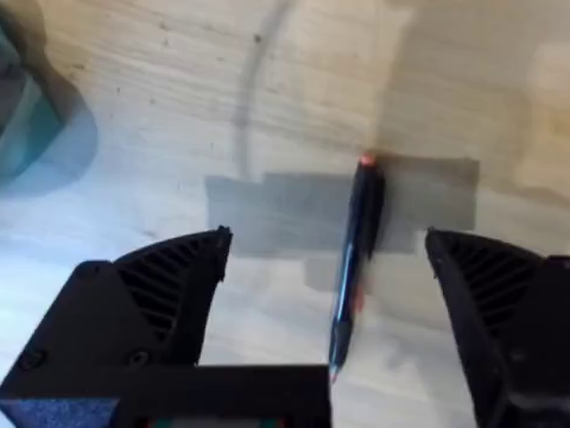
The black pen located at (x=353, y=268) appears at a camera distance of 23.6 cm.
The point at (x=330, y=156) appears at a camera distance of 22.0 cm.
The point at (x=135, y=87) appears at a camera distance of 22.7 cm.
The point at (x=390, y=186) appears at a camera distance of 21.9 cm.
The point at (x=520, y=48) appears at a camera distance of 18.1 cm.
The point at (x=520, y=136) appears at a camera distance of 19.6 cm.
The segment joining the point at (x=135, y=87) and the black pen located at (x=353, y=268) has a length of 14.7 cm.
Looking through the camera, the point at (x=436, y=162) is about 20.9 cm away.
